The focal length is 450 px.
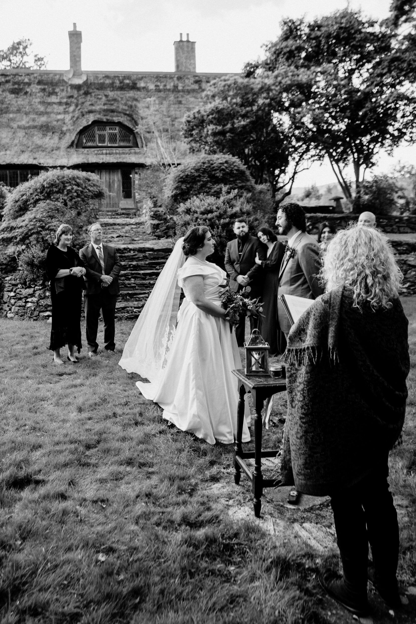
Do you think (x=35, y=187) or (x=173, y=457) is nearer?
(x=173, y=457)

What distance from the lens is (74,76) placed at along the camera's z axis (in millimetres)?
23460

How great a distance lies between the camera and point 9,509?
3012mm

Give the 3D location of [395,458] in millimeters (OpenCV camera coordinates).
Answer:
(1644, 1286, 3940)

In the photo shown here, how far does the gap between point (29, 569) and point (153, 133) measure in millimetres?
22709

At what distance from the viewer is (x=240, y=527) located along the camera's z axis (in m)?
2.91

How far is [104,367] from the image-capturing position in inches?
275

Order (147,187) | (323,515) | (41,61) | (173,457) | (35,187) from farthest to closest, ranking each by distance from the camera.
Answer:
(41,61) → (147,187) → (35,187) → (173,457) → (323,515)

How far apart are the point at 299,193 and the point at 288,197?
35.5ft

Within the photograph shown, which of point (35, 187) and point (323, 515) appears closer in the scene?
point (323, 515)

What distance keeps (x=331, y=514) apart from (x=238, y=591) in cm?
110

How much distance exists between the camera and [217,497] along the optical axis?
11.0 feet

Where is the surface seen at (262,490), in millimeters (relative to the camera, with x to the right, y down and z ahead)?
(377, 1248, 3135)

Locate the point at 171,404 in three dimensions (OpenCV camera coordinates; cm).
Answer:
(-40, 101, 489)

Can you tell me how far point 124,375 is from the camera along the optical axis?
6.53m

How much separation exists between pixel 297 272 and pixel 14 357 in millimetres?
5161

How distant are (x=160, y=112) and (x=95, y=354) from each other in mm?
18614

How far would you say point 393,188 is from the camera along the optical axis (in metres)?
20.8

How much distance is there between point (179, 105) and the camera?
2297cm

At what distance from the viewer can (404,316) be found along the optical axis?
2.26 meters

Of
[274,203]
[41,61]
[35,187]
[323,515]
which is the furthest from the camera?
[41,61]

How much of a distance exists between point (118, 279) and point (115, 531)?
6.07 metres
